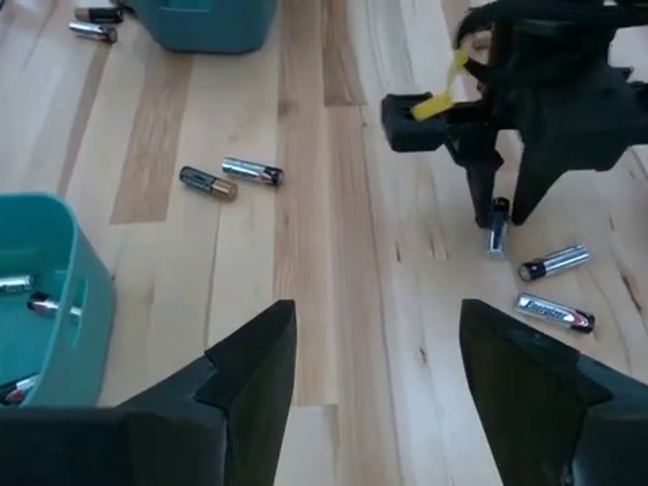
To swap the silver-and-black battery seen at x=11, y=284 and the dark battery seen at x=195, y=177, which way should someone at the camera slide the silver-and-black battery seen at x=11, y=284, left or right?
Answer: Right
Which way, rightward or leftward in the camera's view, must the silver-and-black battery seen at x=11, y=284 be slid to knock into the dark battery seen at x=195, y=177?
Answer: Rightward
